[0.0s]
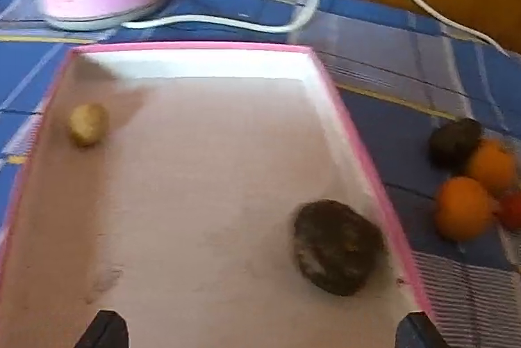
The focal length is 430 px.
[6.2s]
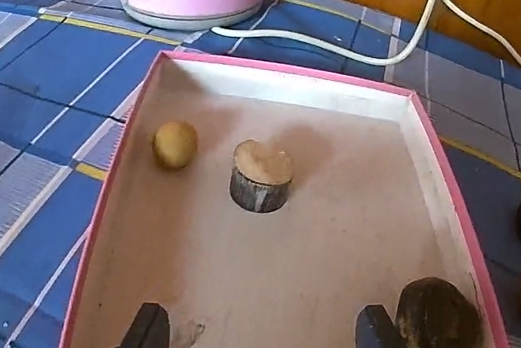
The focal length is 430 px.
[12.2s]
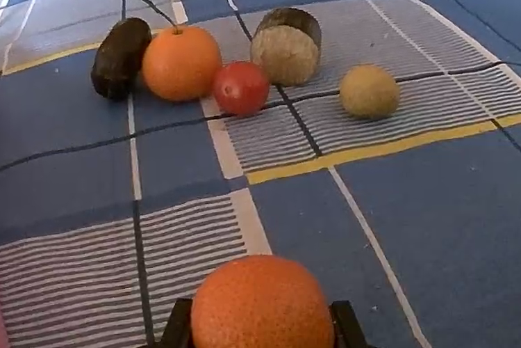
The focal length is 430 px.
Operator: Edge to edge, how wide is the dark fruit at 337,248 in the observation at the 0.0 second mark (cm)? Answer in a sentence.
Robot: Side to side, the width of the dark fruit at 337,248 in the observation at the 0.0 second mark is about 4.6 centimeters.
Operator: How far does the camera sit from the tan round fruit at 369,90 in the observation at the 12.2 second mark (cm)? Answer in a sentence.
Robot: The tan round fruit at 369,90 in the observation at the 12.2 second mark is at a depth of 17.9 centimeters.
